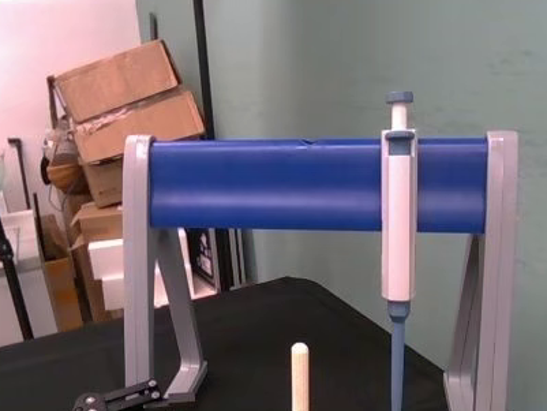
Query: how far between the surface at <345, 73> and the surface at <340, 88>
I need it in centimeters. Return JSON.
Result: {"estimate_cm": 3.6}
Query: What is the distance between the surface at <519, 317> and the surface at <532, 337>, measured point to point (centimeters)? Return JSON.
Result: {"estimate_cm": 3.6}
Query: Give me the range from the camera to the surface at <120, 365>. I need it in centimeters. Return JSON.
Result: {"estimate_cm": 61.4}
